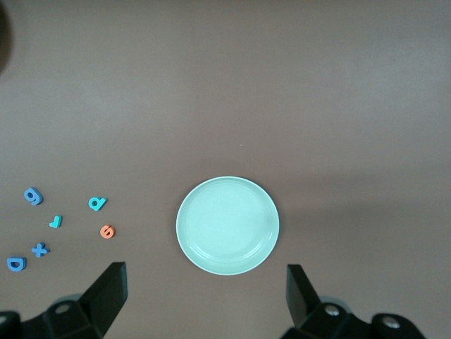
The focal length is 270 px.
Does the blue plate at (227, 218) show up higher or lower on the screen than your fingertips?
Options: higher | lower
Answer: higher
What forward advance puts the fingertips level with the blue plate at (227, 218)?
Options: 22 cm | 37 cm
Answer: 37 cm
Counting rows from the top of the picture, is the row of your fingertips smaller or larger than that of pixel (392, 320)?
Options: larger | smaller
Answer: smaller
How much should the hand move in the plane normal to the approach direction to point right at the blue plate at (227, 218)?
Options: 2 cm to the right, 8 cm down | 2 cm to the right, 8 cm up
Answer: 2 cm to the right, 8 cm down
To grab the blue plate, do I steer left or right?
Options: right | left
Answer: right
